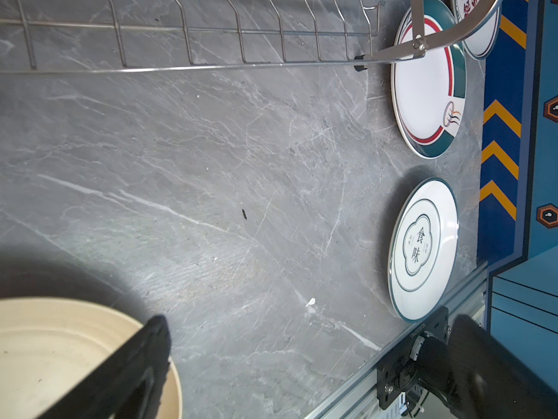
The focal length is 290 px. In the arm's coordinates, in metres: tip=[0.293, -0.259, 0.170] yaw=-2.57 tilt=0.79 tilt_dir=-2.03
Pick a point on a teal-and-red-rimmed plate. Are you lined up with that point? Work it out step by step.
Teal-and-red-rimmed plate: pixel (426, 80)
Going straight down, the gripper lands at: (168, 226)
Error right in the image ≈ 0.354 m
Error up in the image ≈ 0.138 m
Image right, in the arm's axes = (cos(yaw), sin(yaw)) = (cos(-2.57), sin(-2.57)) = (-0.841, -0.541)
Image up, in the arm's axes = (-sin(yaw), cos(yaw)) = (0.541, -0.841)
Move = error right × image right + error up × image up = 0.354 × (-0.841, -0.541) + 0.138 × (0.541, -0.841) = (-0.223, -0.308) m
Target = tip + move = (0.293, -0.259) + (-0.223, -0.308) = (0.070, -0.567) m
Distance to move = √((-0.223)² + (-0.308)²) = 0.380 m
Lined up (within 0.02 m)? 0.380 ≥ 0.02, so no
